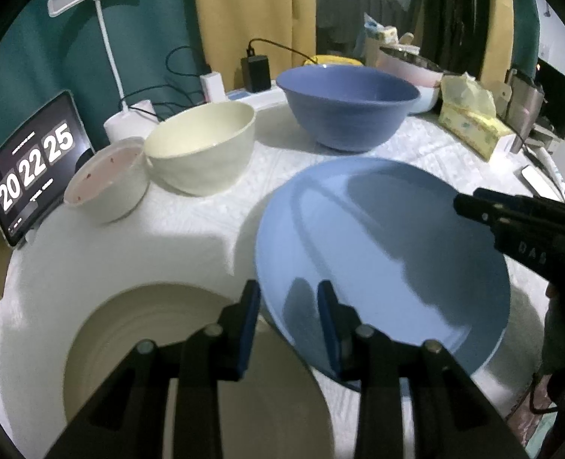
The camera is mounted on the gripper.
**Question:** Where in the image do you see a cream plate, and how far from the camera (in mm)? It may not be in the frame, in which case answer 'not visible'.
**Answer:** (122, 325), 133 millimetres

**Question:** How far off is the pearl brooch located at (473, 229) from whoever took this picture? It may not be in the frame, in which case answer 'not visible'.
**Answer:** not visible

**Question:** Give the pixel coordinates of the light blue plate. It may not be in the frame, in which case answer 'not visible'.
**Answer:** (382, 251)

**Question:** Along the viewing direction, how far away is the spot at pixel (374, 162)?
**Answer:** Somewhere near 191 millimetres.

